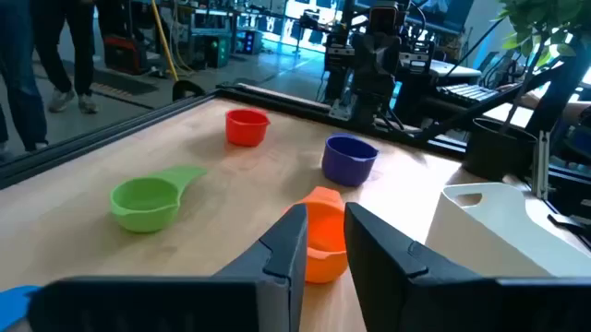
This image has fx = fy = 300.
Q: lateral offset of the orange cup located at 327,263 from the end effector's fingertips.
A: Something like 1.5 cm to the right.
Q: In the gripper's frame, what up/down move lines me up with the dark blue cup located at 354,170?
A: The gripper's vertical error to the dark blue cup located at 354,170, expressed in its own frame, is 9.9 cm down.
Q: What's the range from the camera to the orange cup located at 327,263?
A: The orange cup located at 327,263 sits about 25.8 cm away.
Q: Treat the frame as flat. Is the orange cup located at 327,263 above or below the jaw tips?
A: The orange cup located at 327,263 appears below the jaw tips in the frame.
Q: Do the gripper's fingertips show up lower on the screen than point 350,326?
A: No.
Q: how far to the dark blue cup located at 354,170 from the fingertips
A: That's about 34.6 cm.
